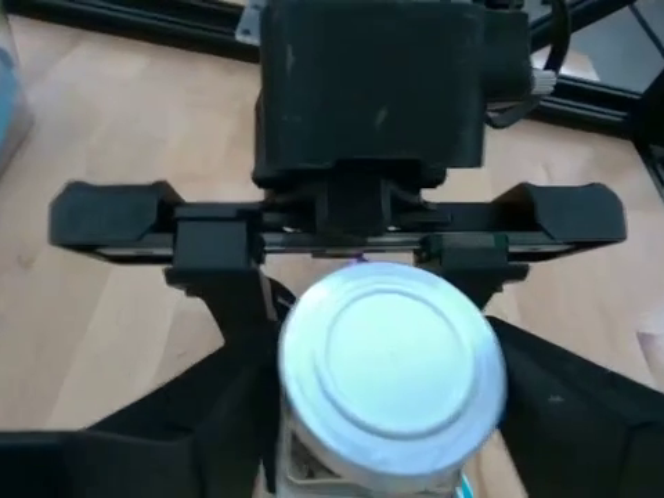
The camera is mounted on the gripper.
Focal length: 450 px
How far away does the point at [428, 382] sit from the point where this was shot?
The camera is 8.3 centimeters from the point at [428, 382].
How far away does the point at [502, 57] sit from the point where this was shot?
The camera is 9.5 centimeters from the point at [502, 57].
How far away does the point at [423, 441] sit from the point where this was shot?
The camera is 7.8 centimeters from the point at [423, 441].
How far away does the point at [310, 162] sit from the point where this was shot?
The camera is 9.8 centimeters from the point at [310, 162].
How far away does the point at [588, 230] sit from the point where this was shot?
The camera is 13.9 centimeters from the point at [588, 230].
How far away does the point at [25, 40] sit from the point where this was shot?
The camera is 40.4 centimeters from the point at [25, 40].
